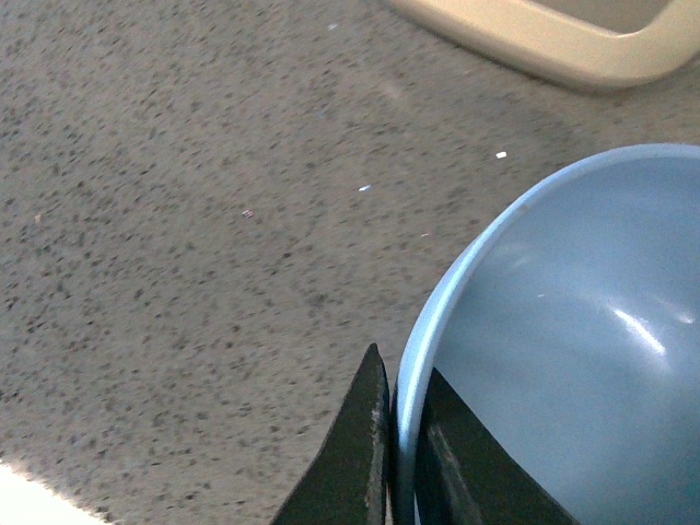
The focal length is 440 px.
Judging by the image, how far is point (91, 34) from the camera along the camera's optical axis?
0.186 metres

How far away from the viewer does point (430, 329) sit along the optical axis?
77 millimetres

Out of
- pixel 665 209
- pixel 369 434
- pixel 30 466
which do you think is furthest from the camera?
pixel 30 466

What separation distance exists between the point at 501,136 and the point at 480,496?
0.521 feet

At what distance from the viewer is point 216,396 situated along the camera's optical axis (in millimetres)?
154

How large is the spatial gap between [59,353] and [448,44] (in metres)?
0.201

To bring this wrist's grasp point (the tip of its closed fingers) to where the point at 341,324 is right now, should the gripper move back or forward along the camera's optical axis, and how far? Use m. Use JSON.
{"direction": "forward", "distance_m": 0.061}

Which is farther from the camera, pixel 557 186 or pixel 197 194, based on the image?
pixel 197 194

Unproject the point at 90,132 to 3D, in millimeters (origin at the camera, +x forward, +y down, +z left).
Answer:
(175, -55, 105)

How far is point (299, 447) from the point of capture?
15.2 centimetres

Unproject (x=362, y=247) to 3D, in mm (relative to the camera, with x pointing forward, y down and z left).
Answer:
(169, -8, -5)

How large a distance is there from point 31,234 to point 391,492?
0.165 meters

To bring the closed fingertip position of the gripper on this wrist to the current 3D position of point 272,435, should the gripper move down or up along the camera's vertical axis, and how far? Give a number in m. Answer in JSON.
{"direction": "down", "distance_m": 0.037}

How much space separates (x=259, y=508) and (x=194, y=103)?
0.516ft

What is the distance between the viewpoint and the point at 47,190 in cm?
16.9

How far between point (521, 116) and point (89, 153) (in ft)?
0.588

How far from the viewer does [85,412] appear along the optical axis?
151 millimetres

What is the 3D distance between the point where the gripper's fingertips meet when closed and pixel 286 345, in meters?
0.066

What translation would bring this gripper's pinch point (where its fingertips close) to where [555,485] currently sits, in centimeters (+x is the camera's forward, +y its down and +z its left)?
(2.2, 4.0, -5.0)

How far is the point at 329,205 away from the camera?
0.173 m

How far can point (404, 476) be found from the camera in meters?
0.073

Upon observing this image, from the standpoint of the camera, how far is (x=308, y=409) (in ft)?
0.508

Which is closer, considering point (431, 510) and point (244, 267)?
point (431, 510)

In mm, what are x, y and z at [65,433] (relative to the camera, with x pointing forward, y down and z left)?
(149, 57, 98)

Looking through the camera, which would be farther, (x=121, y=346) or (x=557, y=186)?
(x=121, y=346)

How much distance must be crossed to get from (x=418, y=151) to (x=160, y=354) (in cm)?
12.7

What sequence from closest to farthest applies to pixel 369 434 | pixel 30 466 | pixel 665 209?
pixel 369 434, pixel 665 209, pixel 30 466
